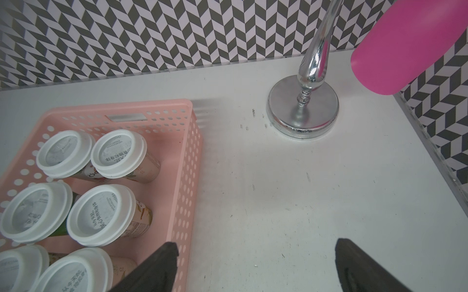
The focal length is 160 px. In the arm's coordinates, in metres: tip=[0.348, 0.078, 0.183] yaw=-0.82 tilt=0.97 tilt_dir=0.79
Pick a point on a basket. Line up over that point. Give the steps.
Basket: pixel (187, 177)
Going straight down, the gripper lands at: (252, 247)
Error right in the picture ~ -0.093 m
Error up in the picture ~ 0.083 m
Picture right, in the arm's axes = (cos(yaw), sin(yaw)) = (cos(-0.82), sin(-0.82)) = (0.682, -0.731)
Picture up, in the arm's axes = (-sin(yaw), cos(yaw)) = (0.731, 0.682)
Move = error right * picture right + error up * picture up = -0.093 * (0.682, -0.731) + 0.083 * (0.731, 0.682) = (-0.003, 0.125) m
New position = tip + move = (0.348, 0.078) + (-0.003, 0.125) = (0.345, 0.203) m
Length of the move = sqrt((-0.003)**2 + 0.125**2) = 0.125 m
Already lined up (within 0.02 m)? 0.125 >= 0.02, so no
